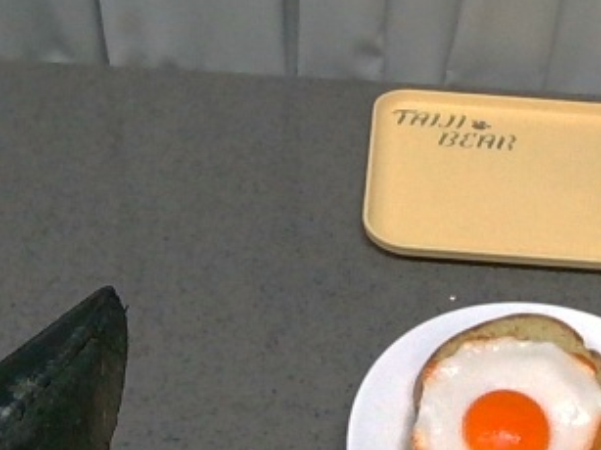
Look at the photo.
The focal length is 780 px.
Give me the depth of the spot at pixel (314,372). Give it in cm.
46
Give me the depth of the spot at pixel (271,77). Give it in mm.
768
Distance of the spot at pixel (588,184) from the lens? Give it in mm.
611
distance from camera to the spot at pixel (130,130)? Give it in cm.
68
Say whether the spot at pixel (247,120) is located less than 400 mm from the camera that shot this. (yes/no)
no
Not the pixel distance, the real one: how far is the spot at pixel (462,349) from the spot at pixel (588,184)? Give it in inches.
11
